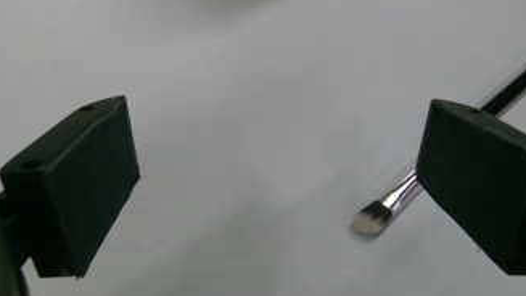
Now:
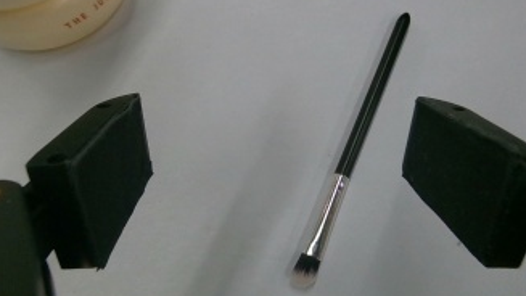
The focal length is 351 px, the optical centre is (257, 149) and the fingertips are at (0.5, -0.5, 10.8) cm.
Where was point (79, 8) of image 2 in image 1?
out of view
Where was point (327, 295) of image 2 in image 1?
[394, 251]
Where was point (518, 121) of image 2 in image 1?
out of view
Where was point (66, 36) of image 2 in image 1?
out of view
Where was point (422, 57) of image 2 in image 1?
out of view
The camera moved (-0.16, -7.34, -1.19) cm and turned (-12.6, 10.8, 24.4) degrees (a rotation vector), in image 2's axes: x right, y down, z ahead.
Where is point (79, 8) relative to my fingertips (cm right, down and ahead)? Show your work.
Match in image 1: out of view, so can't triangulate
Estimated depth ≈ 17.6 cm
Right of the camera = (x − centre x) × depth ÷ focal length = (79 − 257) × 17.6 ÷ 351 = -8.9 cm
Down from the camera = (y − centre y) × depth ÷ focal length = (8 − 149) × 17.6 ÷ 351 = -7.1 cm
Offset = (right, down, depth) − fingertips = (-8.9, -7.1, 17.6) − (0.5, -0.5, 10.8) = (-9.4, -6.6, 6.8) cm
Between the fingers? no
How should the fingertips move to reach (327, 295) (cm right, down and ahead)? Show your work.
Match in image 1: (394, 251)
Lens distortion: small
Without the rotation = (394, 251) rotated by (12.6, -10.8, -24.4) degrees = (333, 123)
Parallax in y = 123 − 295 = -172 px
Pixels from centre = 123 − 149 = -26 px
Depth = (focal length × move down − pixels from centre × move ahead) ÷ parallax = (351 × (-7.34) − (-26) × (-1.19)) ÷ (-172) = (-2576.34 − 30.94) ÷ (-172) = -2607.28 ÷ (-172) = 15.2 cm
Right of the camera = (x − centre x) × depth ÷ focal length = (327 − 257) × 15.2 ÷ 351 = 3.0 cm
Down from the camera = (y − centre y) × depth ÷ focal length = (295 − 149) × 15.2 ÷ 351 = 6.3 cm
Offset = (right, down, depth) − fingertips = (3.0, 6.3, 15.2) − (0.5, -0.5, 10.8) = (2.5, 6.8, 4.4) cm
Between the fingers? no
